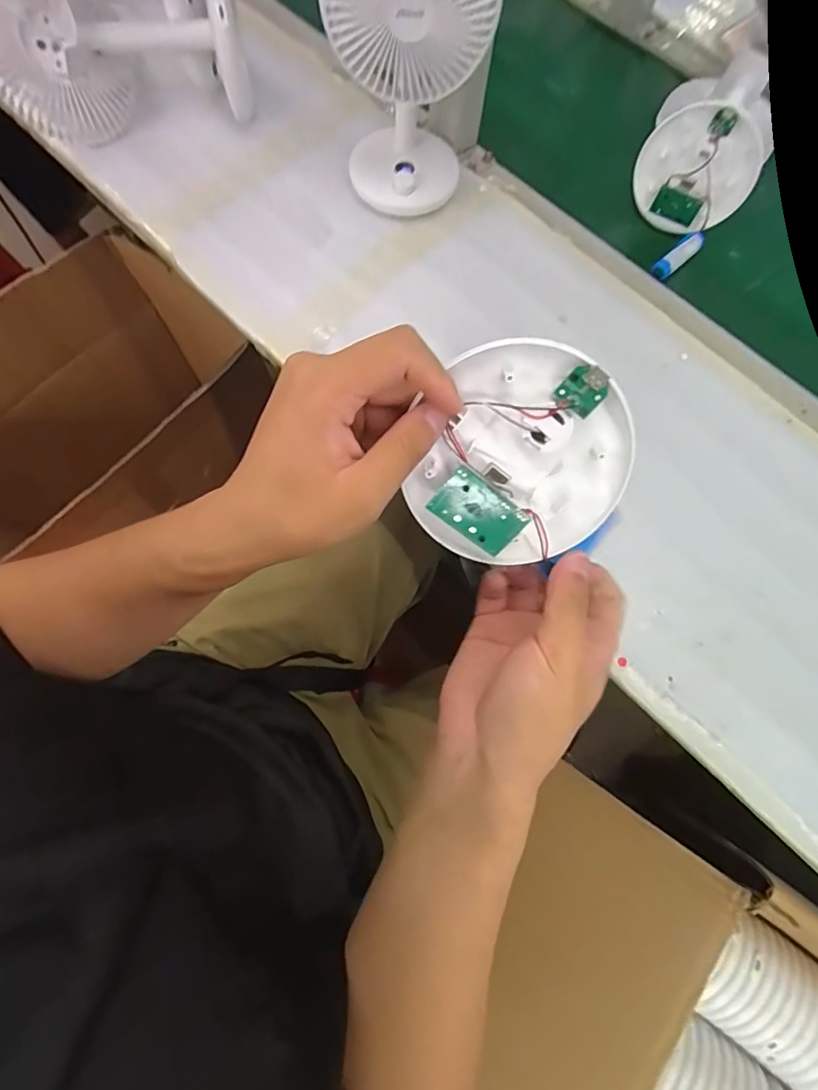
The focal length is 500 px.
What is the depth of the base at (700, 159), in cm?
49.6
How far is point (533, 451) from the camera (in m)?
0.233
